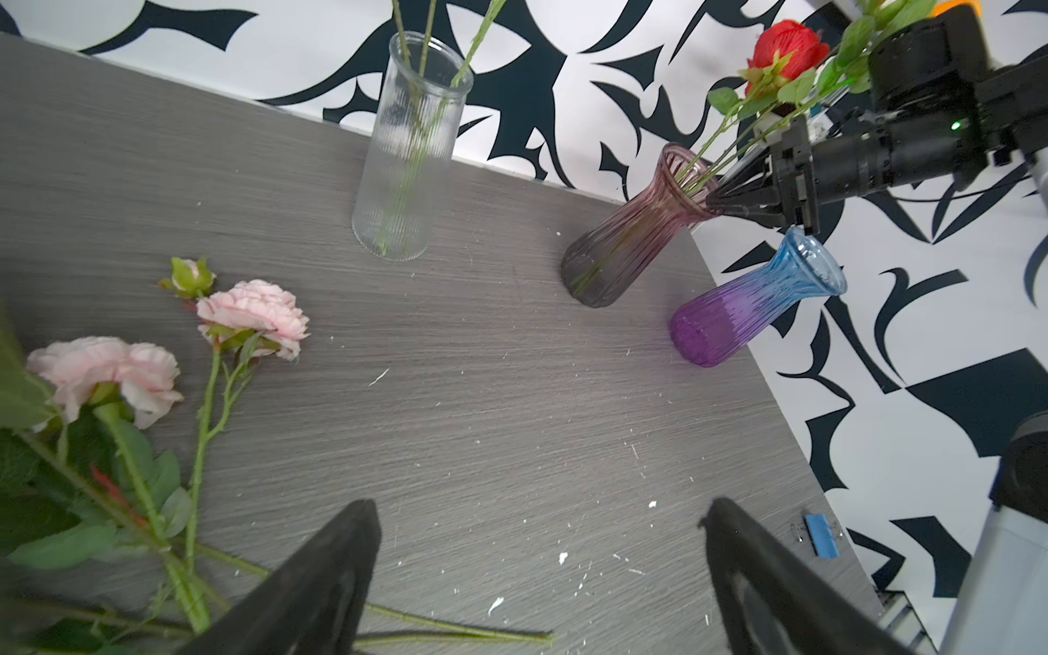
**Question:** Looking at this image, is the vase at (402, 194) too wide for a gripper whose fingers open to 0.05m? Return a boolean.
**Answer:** True

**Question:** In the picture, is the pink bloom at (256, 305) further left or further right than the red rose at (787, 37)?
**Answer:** left

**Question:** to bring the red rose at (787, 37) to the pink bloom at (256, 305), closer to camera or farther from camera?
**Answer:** closer

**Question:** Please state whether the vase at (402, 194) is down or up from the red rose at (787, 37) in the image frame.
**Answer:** down

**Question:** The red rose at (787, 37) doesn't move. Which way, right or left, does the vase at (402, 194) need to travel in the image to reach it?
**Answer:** right

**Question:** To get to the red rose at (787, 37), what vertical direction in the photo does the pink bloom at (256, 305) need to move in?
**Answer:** up

